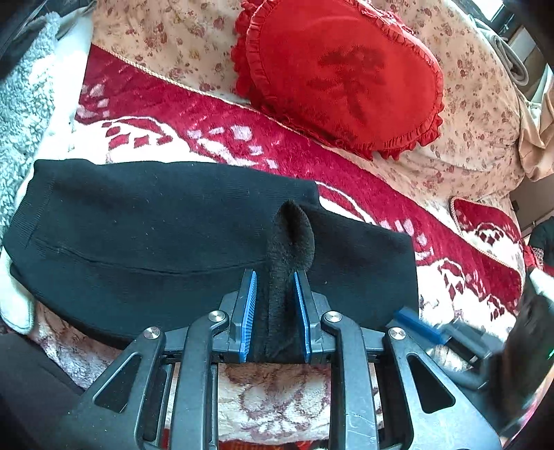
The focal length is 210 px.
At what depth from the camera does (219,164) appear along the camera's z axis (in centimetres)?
17.7

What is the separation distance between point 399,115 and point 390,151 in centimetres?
10.7

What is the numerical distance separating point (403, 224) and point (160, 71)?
1.727 feet

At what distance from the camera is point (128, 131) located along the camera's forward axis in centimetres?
20.1

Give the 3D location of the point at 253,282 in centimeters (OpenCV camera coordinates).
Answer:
(-1.1, 3.0, 11.1)

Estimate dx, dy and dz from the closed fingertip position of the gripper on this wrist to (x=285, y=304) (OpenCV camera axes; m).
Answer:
(0.008, 0.016, 0.005)

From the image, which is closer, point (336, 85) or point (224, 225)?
point (224, 225)

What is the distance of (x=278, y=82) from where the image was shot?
28.2 cm

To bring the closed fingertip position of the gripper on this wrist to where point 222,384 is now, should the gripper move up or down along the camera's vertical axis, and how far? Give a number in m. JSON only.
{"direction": "down", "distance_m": 0.089}

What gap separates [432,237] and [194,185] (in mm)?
361

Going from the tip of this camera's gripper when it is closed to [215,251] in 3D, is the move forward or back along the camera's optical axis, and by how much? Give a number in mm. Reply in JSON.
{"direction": "forward", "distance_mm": 21}

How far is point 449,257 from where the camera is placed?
28.7 cm

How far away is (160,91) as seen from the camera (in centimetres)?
24.4

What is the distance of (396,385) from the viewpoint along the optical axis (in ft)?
0.150

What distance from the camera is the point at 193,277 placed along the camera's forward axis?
0.139 m

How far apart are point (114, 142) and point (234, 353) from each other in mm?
259

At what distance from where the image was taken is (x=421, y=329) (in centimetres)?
12.3

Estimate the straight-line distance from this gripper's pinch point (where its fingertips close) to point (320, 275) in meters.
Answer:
0.044

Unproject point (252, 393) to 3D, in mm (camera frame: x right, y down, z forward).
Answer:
(-18, 137, 136)

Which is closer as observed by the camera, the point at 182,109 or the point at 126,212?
the point at 126,212

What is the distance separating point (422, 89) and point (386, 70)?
8.6cm

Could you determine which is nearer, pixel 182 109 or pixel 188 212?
pixel 188 212

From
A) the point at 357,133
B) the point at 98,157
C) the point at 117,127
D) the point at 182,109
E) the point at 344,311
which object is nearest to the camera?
the point at 344,311

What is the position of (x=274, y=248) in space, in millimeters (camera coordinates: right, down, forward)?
(0, 15, 147)

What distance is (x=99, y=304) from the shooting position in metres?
0.101

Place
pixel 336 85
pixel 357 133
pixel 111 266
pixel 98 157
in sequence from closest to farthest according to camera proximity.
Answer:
1. pixel 111 266
2. pixel 98 157
3. pixel 336 85
4. pixel 357 133

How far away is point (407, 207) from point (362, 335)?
299 millimetres
